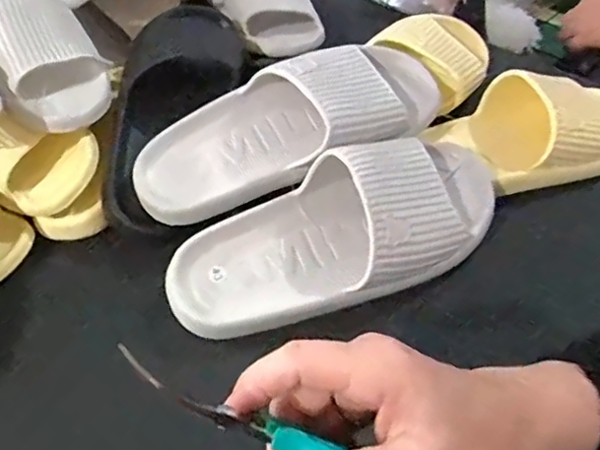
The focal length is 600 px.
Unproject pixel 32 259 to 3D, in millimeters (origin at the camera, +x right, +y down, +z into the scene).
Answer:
(-231, 30, 497)

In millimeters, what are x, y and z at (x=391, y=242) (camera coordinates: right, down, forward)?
(65, 12, 441)

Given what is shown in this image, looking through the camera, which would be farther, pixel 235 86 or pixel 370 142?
pixel 235 86

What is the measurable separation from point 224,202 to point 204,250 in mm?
50

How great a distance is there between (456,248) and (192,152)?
22.8 cm

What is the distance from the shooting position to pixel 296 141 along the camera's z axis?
20.55 inches

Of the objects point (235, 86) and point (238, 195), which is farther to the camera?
point (235, 86)

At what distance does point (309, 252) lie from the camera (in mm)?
473

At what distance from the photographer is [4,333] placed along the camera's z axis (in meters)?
0.467

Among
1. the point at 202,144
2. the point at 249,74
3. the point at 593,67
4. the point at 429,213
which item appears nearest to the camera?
the point at 429,213

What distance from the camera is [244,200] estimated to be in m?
0.499

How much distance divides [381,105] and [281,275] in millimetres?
163

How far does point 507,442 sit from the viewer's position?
10.80 inches

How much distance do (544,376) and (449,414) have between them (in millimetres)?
75

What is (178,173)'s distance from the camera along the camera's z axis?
49.8cm

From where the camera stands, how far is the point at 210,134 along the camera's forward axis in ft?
1.690

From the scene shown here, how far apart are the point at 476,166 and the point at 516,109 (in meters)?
0.106

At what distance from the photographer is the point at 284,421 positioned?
0.283 m

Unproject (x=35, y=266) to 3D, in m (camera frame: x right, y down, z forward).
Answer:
(-0.227, 0.036, 0.496)

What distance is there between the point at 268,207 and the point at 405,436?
24.9 centimetres

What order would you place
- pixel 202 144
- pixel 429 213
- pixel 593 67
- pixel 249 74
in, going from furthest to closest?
pixel 593 67 → pixel 249 74 → pixel 202 144 → pixel 429 213

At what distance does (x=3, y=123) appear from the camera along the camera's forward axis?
49.1 centimetres

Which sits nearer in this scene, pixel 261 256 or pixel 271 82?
pixel 261 256
